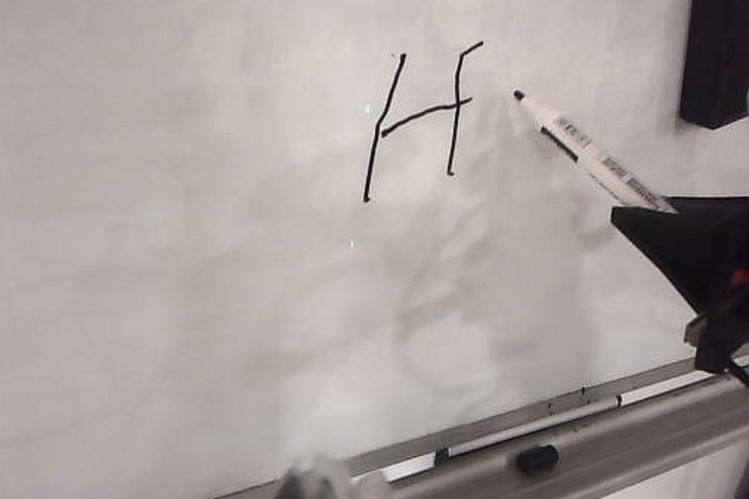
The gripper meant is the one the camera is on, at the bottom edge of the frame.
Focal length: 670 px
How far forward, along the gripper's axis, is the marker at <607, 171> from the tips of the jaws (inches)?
Roughly 7.7 in ahead of the tips.

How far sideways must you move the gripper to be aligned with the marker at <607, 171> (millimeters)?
144 mm right.

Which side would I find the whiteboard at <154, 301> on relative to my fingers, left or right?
Left!

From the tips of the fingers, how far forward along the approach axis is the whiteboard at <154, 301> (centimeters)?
About 14.5 cm.

